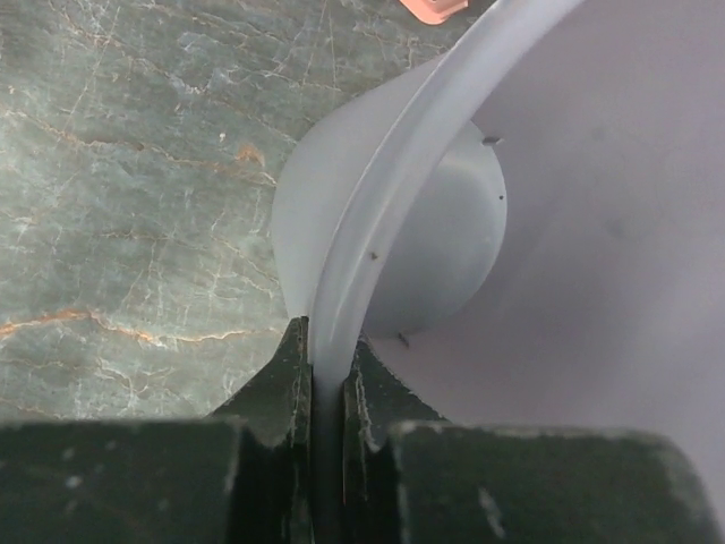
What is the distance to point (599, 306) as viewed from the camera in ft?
0.659

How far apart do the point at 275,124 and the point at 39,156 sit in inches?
5.90

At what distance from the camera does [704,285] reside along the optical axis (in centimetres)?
18.6

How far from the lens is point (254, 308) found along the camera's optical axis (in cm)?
36.5

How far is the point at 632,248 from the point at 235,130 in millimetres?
249

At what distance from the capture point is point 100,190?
1.002ft

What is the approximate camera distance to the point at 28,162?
286 mm

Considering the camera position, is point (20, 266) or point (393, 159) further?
point (20, 266)

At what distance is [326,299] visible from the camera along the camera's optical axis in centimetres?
10.0

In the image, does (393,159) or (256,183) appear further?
(256,183)

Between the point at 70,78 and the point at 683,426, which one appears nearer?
the point at 683,426

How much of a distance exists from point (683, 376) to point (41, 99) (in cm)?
35.6

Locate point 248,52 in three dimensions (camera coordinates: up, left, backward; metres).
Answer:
(0.144, 0.075, -0.318)

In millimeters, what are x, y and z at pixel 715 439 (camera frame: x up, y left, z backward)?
(-61, -129, -185)

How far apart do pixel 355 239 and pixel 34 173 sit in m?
0.284

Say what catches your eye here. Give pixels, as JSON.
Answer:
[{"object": "large container", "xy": [431, 232]}]

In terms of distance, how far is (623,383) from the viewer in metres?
0.197

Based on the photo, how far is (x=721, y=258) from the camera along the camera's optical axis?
0.598ft
